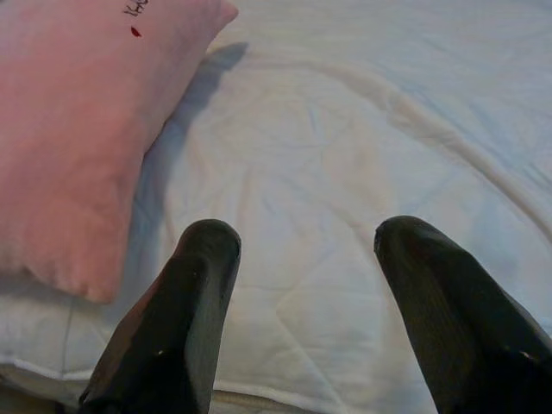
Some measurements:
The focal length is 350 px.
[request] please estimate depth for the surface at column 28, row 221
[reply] Approx. 9.1 inches.
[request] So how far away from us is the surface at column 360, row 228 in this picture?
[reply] Approx. 11.0 inches.
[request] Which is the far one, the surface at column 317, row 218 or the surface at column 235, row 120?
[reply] The surface at column 235, row 120.
